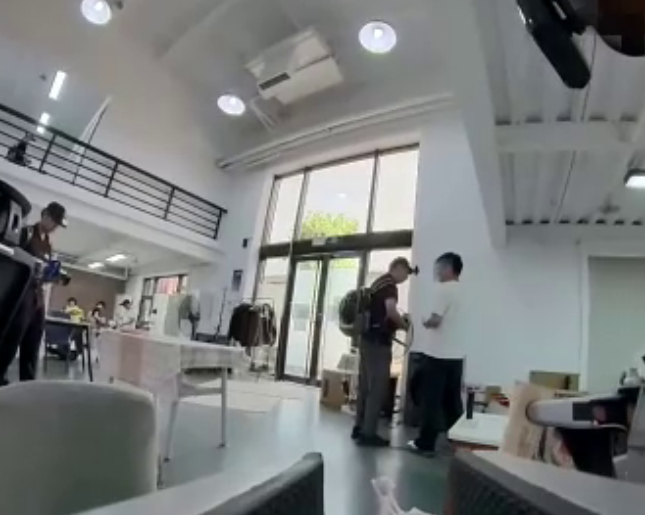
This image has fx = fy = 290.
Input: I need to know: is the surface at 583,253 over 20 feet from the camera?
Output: Nope
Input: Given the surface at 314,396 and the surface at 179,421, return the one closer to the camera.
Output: The surface at 179,421
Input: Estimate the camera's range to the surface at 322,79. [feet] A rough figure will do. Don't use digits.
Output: Sixteen feet
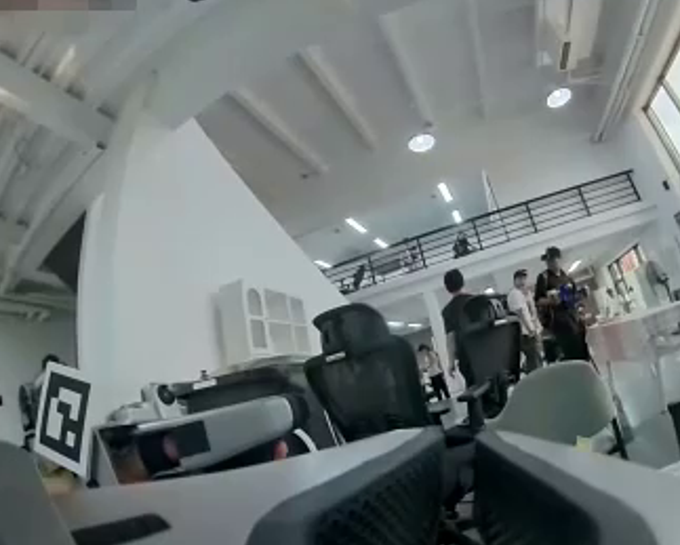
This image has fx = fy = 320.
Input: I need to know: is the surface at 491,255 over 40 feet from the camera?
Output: Nope
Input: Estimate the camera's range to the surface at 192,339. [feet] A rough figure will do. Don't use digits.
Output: Nine feet
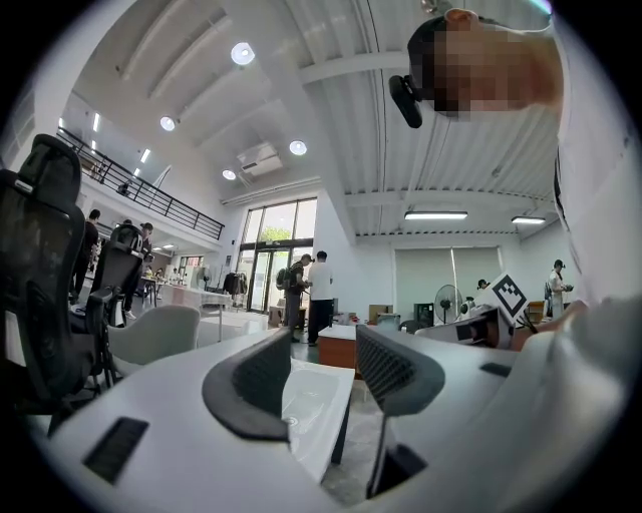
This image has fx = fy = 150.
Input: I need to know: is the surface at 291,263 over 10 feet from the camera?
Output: Yep
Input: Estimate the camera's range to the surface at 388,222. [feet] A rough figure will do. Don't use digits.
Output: Eleven feet
